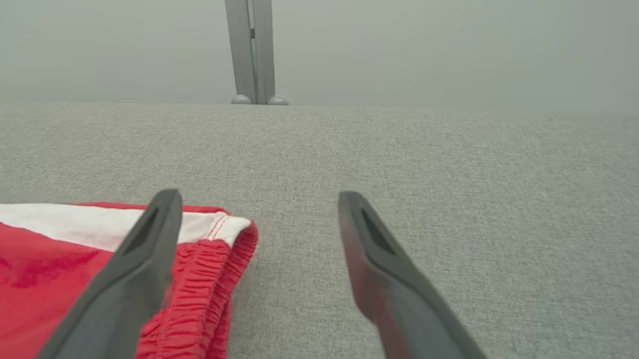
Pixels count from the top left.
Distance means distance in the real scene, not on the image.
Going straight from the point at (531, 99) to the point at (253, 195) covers 61.2 cm.
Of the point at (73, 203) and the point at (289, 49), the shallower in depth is the point at (73, 203).
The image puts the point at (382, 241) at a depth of 9.3 cm.
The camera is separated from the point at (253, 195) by 29.5 cm.
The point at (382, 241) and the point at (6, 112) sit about 52.7 cm from each other.
